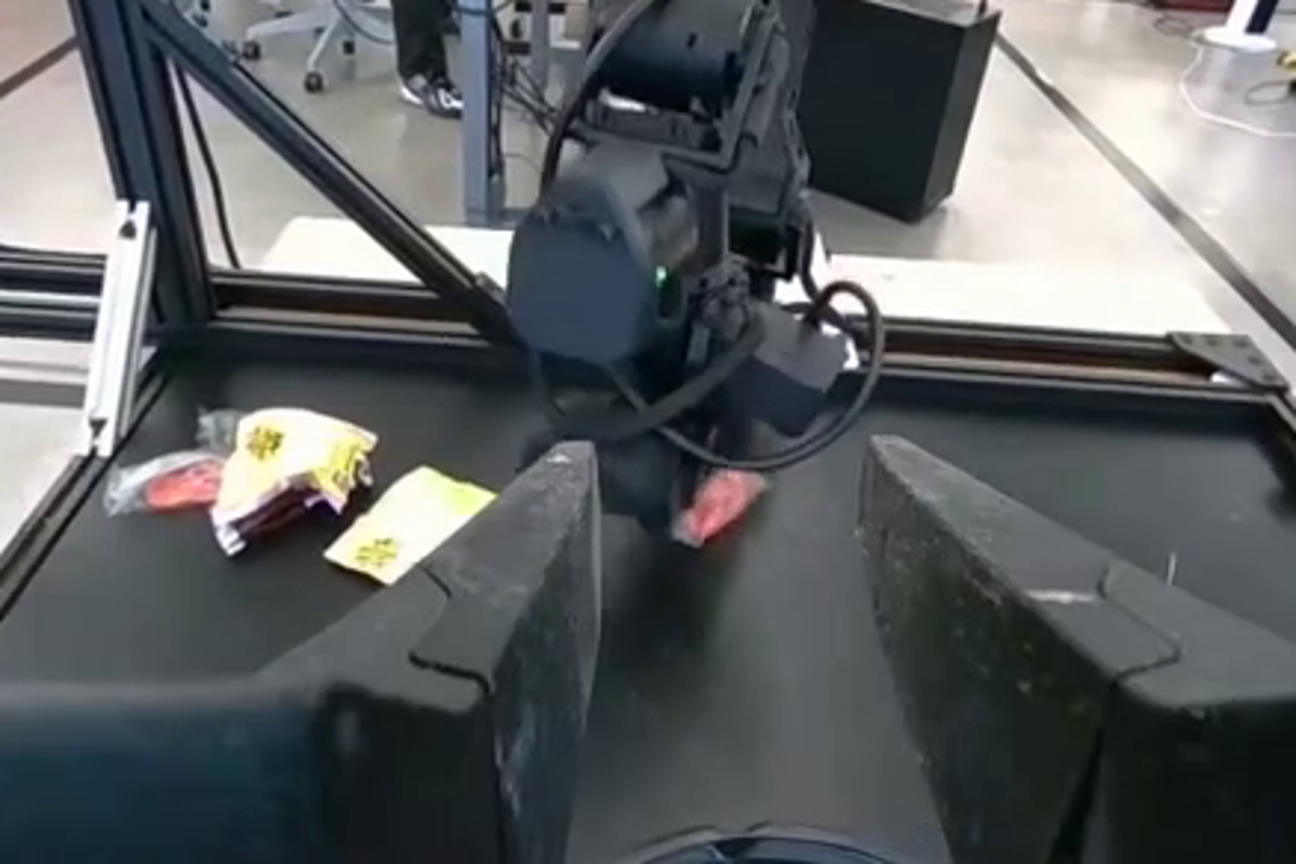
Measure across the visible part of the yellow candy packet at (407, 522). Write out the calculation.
True size ≈ 7.4 cm
Opposite edges: (351, 569), (456, 482)
Size in the image = √((456 - 351)² + (569 - 482)²) = 136 px
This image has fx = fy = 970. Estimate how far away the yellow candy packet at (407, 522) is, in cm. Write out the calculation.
Distance = focal length · true size / size in the image = 970 · 7.4 / 136 = 52.8 cm
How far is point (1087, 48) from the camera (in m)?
4.225
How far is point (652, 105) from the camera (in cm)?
39.6
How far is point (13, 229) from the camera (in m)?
2.312
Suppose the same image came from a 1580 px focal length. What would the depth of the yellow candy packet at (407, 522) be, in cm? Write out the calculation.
Distance = focal length · true size / size in the image = 1580 · 7.4 / 136 = 86.0 cm
